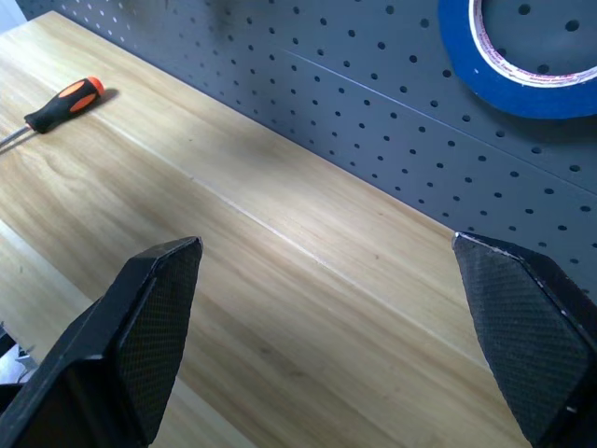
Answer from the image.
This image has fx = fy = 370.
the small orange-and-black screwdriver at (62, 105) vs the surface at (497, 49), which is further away The small orange-and-black screwdriver at (62, 105)
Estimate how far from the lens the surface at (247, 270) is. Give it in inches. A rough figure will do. 12 inches
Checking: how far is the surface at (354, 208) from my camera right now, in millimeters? 341 millimeters
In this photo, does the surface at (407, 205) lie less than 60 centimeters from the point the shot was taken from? Yes
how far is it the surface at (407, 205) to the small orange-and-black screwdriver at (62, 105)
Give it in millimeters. 378 millimeters
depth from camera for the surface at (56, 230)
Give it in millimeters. 329 millimeters
